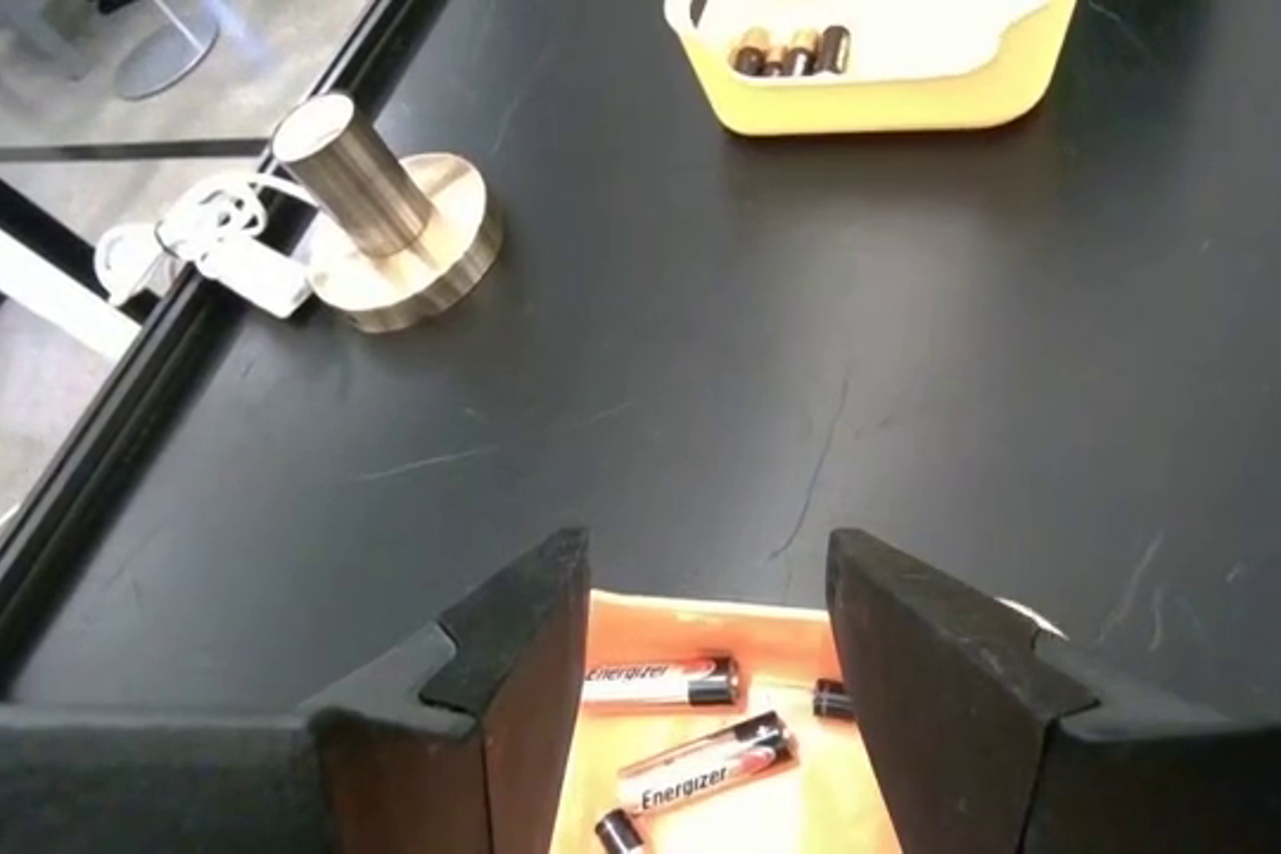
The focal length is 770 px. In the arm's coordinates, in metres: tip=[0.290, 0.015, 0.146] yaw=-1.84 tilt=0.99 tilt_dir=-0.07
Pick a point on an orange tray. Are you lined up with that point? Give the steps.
Orange tray: at (805, 810)
Spot straight below the gripper: (825, 780)
Error right in the picture ≈ -0.007 m
Error up in the picture ≈ -0.008 m
Picture right, in the arm's axes = (cos(yaw), sin(yaw)) = (cos(-1.84), sin(-1.84)) = (-0.266, -0.964)
Picture up, in the arm's axes = (-sin(yaw), cos(yaw)) = (0.964, -0.266)
Move = error right × picture right + error up × picture up = -0.007 × (-0.266, -0.964) + (-0.008) × (0.964, -0.266) = (-0.006, 0.009) m
Goal = tip + move = (0.290, 0.015) + (-0.006, 0.009) = (0.284, 0.024) m
Length of the move = √((-0.006)² + 0.009²) = 0.011 m
Lined up (within 0.02 m)? 0.011 < 0.02, so yes
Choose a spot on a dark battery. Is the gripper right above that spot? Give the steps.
Dark battery: at (826, 708)
Spot straight below the gripper: (825, 780)
Error right in the picture ≈ 0.003 m
Error up in the picture ≈ 0.019 m
Picture right, in the arm's axes = (cos(yaw), sin(yaw)) = (cos(-1.84), sin(-1.84)) = (-0.266, -0.964)
Picture up, in the arm's axes = (-sin(yaw), cos(yaw)) = (0.964, -0.266)
Move = error right × picture right + error up × picture up = 0.003 × (-0.266, -0.964) + 0.019 × (0.964, -0.266) = (0.018, -0.008) m
Goal = tip + move = (0.290, 0.015) + (0.018, -0.008) = (0.308, 0.007) m
Length of the move = √(0.018² + (-0.008)²) = 0.01970 m
Lined up (within 0.02 m)? 0.01970 < 0.02, so yes
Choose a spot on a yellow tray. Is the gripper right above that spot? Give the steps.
Yellow tray: at (973, 98)
Spot straight below the gripper: (825, 780)
Error right in the picture ≈ 0.105 m
Error up in the picture ≈ 0.269 m
Picture right, in the arm's axes = (cos(yaw), sin(yaw)) = (cos(-1.84), sin(-1.84)) = (-0.266, -0.964)
Picture up, in the arm's axes = (-sin(yaw), cos(yaw)) = (0.964, -0.266)
Move = error right × picture right + error up × picture up = 0.105 × (-0.266, -0.964) + 0.269 × (0.964, -0.266) = (0.231, -0.173) m
Goal = tip + move = (0.290, 0.015) + (0.231, -0.173) = (0.521, -0.158) m
Length of the move = √(0.231² + (-0.173)²) = 0.289 m
Lined up (within 0.02 m)? 0.289 ≥ 0.02, so no
